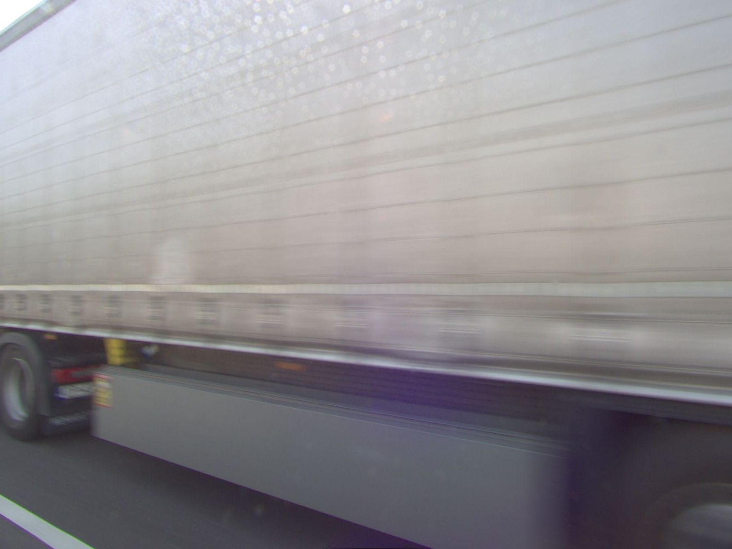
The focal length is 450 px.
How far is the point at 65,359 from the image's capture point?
417 centimetres

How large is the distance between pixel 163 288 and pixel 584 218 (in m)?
2.69

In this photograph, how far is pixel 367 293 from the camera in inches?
83.2

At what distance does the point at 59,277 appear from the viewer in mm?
3941

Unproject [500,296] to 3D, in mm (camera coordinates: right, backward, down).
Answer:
(541, -1788, 86)

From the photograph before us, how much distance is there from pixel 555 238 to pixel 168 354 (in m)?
3.52

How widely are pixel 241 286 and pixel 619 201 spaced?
198 centimetres

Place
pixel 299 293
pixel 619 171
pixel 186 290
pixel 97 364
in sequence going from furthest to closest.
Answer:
1. pixel 97 364
2. pixel 186 290
3. pixel 299 293
4. pixel 619 171

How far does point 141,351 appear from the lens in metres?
3.99

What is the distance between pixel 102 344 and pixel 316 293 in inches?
140

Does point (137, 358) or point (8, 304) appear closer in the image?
point (137, 358)

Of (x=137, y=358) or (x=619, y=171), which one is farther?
(x=137, y=358)

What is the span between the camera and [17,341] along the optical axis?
4480 mm

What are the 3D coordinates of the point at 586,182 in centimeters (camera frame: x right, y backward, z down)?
(84, -171, -34)

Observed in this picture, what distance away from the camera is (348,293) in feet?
7.09

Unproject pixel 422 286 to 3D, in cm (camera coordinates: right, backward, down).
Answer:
(25, -200, 5)

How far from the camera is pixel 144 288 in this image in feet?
10.7

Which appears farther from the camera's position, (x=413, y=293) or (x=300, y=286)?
(x=300, y=286)

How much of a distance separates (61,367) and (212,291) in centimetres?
248

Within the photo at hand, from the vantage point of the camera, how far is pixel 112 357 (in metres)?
4.52

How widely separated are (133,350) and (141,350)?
8 centimetres

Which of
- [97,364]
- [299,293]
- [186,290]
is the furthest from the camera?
[97,364]

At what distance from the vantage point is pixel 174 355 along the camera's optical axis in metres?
4.00
